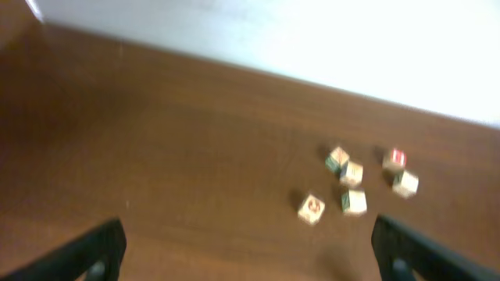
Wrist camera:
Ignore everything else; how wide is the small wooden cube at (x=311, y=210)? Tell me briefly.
Approximately 1.4 inches.
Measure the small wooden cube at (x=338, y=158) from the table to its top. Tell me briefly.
I'd say 1.2 inches.
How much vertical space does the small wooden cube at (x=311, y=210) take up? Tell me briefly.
It's 1.2 inches tall.
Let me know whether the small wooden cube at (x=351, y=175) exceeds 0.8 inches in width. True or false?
True.
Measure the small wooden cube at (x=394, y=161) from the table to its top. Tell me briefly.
Its top is 1.2 inches up.
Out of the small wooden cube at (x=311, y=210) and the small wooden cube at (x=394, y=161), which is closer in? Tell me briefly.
The small wooden cube at (x=311, y=210) is nearer the lens.
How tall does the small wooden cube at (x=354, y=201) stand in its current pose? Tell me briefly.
It's 1.2 inches tall.
